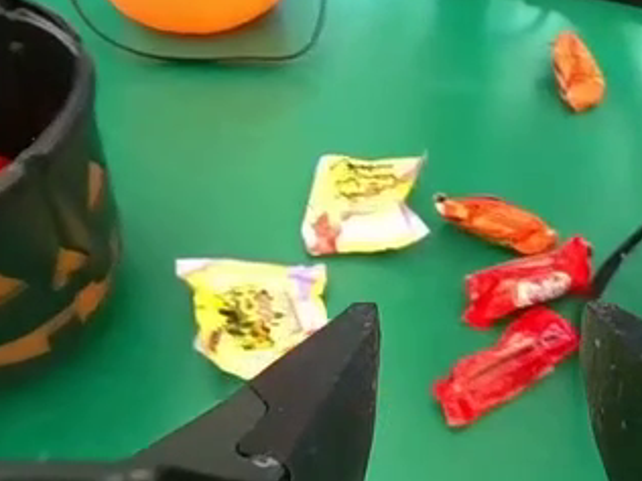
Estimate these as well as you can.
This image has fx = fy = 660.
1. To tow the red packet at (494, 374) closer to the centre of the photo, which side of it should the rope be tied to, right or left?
Left
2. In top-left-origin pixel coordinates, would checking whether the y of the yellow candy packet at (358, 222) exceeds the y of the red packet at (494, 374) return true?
No
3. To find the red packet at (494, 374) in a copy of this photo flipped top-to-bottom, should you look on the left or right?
Right
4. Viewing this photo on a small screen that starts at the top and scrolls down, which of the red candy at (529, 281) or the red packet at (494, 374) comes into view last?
The red packet
